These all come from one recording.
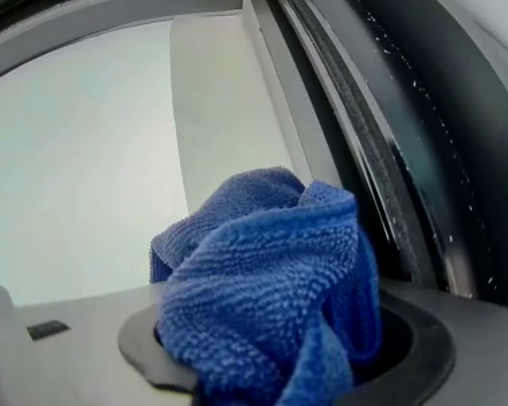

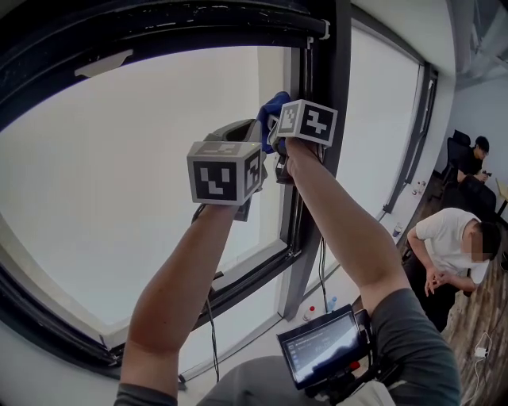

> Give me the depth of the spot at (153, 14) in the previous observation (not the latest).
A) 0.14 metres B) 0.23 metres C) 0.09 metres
A
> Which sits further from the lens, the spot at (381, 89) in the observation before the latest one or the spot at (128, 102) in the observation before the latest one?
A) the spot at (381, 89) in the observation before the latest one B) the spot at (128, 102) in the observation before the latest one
B
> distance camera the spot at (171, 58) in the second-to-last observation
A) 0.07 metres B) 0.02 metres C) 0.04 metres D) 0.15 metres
D
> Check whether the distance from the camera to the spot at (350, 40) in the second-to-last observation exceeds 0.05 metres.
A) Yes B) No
A
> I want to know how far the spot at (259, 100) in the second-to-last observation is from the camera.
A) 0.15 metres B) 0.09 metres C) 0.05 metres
A
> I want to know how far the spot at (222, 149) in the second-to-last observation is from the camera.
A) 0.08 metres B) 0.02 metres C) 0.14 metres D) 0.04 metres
C
